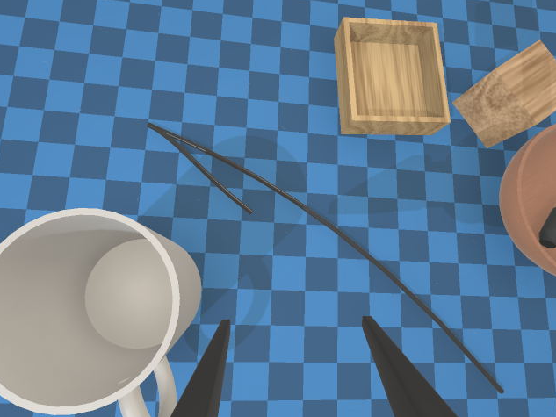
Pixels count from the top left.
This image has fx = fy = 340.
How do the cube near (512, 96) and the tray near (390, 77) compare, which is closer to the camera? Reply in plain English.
The cube, by the look of it.
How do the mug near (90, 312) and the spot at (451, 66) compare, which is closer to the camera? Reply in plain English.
The mug near (90, 312), by the look of it.
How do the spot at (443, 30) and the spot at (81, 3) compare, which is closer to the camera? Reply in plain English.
The spot at (81, 3), by the look of it.
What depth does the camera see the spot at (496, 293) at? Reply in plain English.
It's roughly 28.7cm from the lens.
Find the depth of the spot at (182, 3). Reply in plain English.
Approximately 29.8cm.
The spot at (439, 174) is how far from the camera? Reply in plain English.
It's 30.1cm away.
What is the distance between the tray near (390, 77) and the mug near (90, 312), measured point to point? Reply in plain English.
It comes to 30.8cm.
